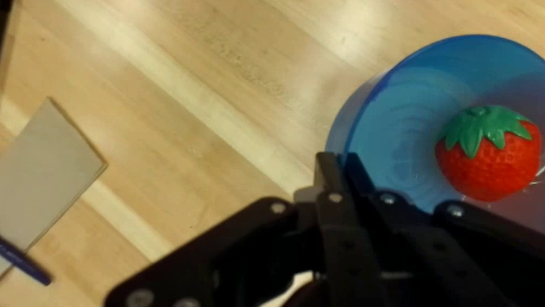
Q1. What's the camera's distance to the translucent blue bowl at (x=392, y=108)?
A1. Depth: 20.1 centimeters.

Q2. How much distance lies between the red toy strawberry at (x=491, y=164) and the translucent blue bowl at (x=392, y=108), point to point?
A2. roughly 5.1 centimeters

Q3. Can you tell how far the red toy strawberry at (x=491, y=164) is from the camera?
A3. About 18.4 centimeters.

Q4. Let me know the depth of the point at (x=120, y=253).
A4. It's about 37.7 centimeters away.

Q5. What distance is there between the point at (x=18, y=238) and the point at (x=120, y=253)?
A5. Roughly 11.6 centimeters in a straight line.

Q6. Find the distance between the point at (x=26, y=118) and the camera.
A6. Roughly 37.1 centimeters.

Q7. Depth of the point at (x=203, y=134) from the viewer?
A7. That's 32.6 centimeters.

